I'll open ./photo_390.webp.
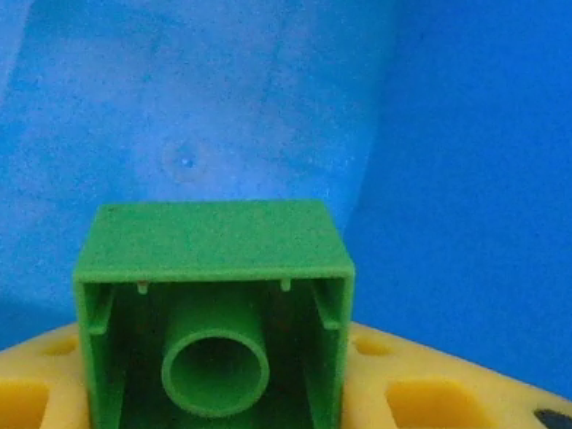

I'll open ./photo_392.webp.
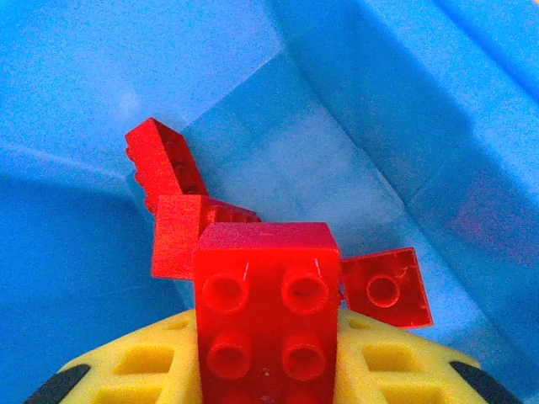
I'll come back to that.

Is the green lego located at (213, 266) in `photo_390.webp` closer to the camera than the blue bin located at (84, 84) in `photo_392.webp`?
Yep.
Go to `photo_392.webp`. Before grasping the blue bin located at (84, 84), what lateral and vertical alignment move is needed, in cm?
Left by 7.7cm, up by 5.6cm.
